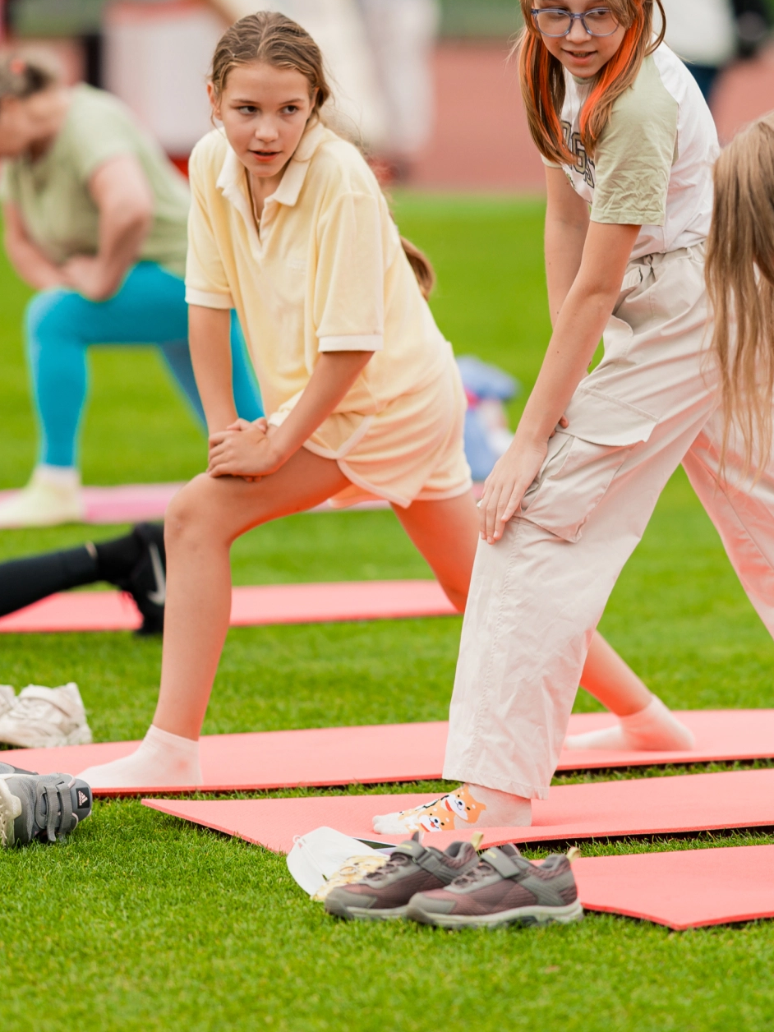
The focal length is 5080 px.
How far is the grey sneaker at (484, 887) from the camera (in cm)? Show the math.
Opposite edges: (405, 911), (579, 899)
Physical size across the view ≈ 28.3 cm
Size in the image = sqrt((579 - 405)^2 + (911 - 899)^2) = 174 px
Depth = focal length * physical size / size in the image = 5080 * 28.3 / 174 = 826.2 cm
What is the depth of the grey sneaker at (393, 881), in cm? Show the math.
Opposite edges: (353, 919), (476, 833)
Physical size across the view ≈ 24.7 cm
Size in the image = sqrt((476 - 353)^2 + (919 - 833)^2) = 150 px
Depth = focal length * physical size / size in the image = 5080 * 24.7 / 150 = 836.5 cm
